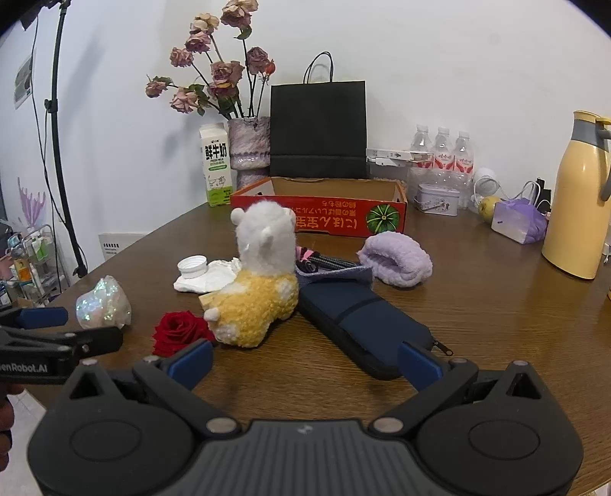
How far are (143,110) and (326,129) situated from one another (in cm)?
72.7

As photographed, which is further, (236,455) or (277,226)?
(277,226)

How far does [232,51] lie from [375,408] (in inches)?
38.32

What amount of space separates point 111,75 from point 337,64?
0.932m

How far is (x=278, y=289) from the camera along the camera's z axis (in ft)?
0.840

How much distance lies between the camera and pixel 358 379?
0.218 metres

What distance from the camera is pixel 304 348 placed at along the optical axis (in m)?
0.252

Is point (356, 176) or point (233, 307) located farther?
point (356, 176)

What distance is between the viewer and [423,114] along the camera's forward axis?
656mm

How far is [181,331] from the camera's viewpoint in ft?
0.725

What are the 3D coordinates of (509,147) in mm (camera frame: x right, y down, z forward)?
(603, -378, 622)

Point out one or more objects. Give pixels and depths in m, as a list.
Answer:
- fluffy lilac cloth [397, 259]: 0.324 m
- open red cardboard box [321, 213]: 0.492 m
- woolly alpaca plush [260, 282]: 0.250 m
- flat navy zip pouch [363, 324]: 0.236 m

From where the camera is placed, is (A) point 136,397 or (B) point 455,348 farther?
(B) point 455,348

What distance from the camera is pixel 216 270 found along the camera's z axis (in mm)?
366

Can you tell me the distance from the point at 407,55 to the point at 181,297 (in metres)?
0.817

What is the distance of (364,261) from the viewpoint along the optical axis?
0.377m

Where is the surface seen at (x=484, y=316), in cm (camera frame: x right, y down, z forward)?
(20.6, 4.9, 28.0)

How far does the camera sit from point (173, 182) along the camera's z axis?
0.920m
